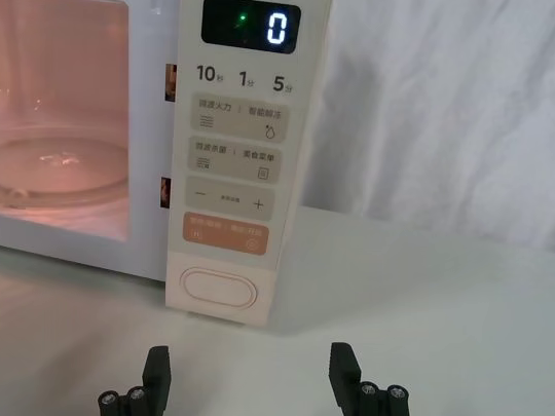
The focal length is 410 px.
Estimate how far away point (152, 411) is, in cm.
14.7
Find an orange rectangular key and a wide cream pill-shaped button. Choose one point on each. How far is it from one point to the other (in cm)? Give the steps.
Orange rectangular key: at (228, 234), depth ≈ 27.8 cm
Wide cream pill-shaped button: at (220, 288), depth ≈ 29.9 cm
Difference in the image plane ≈ 4.1 cm
Depth difference = 29.9 - 27.8 = 2.1 cm
Straight-line distance = √(difference in the image plane² + depth difference²) = √(4.1² + 2.1²) = 4.6 cm
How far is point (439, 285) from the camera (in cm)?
41.4
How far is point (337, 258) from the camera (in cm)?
43.7
